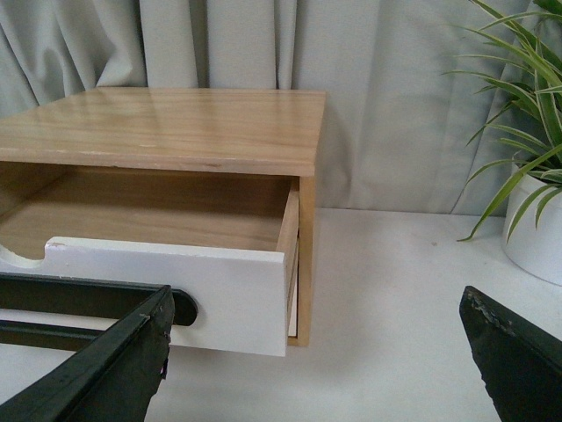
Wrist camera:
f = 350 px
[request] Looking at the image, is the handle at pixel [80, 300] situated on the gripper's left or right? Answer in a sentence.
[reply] Relative to the gripper, the handle at pixel [80, 300] is on the left.
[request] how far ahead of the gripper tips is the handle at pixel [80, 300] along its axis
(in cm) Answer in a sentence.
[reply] Moving straight along its axis, the tool tip reaches the level of the handle at pixel [80, 300] after 7.2 cm.
